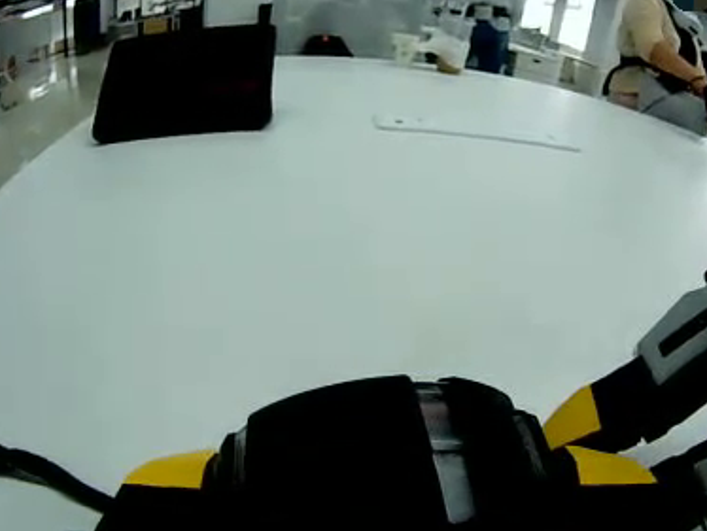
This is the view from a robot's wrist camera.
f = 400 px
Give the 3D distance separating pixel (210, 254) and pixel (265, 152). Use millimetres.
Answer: 172 millimeters
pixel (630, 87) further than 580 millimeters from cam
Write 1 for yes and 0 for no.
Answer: 1
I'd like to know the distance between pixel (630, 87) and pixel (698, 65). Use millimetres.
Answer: 342 millimeters
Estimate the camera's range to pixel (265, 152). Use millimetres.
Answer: 387 millimeters
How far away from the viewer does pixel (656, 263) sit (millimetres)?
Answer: 282 millimeters
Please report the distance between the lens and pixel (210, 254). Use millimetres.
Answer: 252 millimeters
